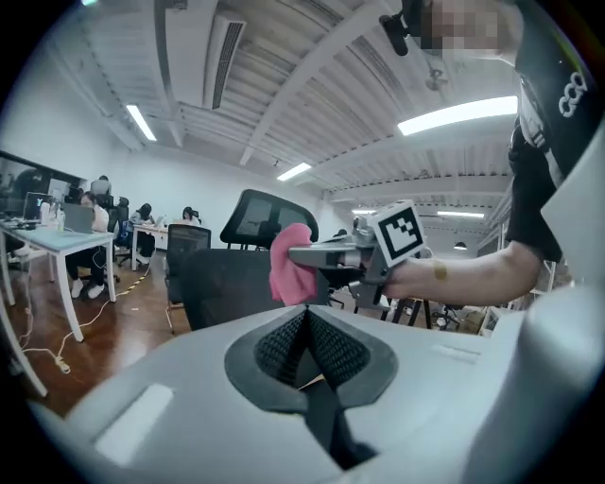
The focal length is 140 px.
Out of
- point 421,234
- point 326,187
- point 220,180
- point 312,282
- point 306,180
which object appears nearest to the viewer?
point 421,234

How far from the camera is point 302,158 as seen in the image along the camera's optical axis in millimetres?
3176

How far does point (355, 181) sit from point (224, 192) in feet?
11.596

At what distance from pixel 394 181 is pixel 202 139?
16.062ft

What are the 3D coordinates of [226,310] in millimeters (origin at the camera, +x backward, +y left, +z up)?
(-296, 186, -173)

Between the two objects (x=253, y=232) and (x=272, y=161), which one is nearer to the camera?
(x=253, y=232)

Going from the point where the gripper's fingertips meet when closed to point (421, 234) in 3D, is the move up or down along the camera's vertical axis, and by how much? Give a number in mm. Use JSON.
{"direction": "up", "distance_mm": 58}

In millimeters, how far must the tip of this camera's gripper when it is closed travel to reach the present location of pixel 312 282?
104

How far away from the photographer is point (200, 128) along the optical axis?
7.263ft

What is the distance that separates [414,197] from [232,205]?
17.120ft

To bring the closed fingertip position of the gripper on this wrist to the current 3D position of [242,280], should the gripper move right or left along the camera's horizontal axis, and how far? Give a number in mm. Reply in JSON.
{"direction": "left", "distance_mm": 168}

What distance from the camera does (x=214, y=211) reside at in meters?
3.182

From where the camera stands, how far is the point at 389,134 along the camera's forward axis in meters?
1.742

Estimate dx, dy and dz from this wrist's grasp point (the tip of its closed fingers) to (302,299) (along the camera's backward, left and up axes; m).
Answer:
(-0.092, 0.012, -0.037)

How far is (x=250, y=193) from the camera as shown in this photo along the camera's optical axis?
361 mm

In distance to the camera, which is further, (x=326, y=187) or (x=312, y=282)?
(x=326, y=187)

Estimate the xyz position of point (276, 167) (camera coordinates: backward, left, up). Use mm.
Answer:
(-3885, 814, 2053)

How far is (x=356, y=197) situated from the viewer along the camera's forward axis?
4.126 m

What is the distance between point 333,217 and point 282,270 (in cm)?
486.4

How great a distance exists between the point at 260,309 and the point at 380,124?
254.8cm

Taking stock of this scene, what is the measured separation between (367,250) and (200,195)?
3938mm

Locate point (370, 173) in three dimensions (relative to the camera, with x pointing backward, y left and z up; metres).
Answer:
(-3.126, -1.590, 1.572)

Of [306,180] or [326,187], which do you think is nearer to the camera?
[306,180]

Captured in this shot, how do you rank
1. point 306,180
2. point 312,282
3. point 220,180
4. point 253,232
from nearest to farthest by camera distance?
point 312,282 → point 253,232 → point 220,180 → point 306,180

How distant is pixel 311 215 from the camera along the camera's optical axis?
52.4 cm

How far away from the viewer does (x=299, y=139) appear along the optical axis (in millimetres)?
2455

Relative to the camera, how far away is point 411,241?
0.155 meters
